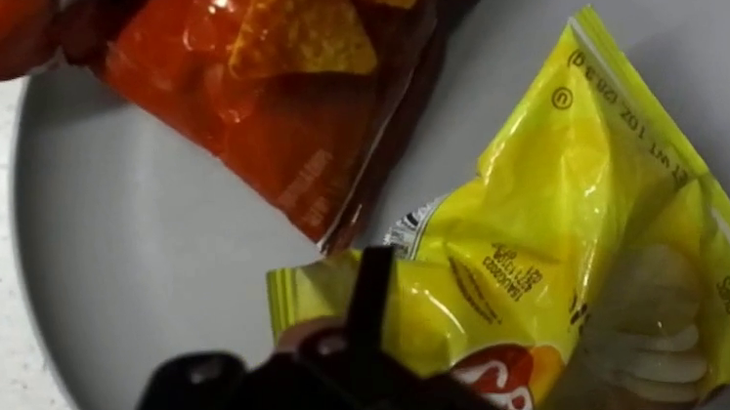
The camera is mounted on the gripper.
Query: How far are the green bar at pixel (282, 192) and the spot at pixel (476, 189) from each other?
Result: green bar not visible
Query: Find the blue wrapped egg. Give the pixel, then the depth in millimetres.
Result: can't see any blue wrapped egg
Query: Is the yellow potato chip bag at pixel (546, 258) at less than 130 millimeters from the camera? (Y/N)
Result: N
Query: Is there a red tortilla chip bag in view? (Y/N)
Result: Y
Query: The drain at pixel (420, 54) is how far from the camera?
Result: no drain visible
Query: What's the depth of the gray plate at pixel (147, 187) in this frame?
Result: 255 millimeters
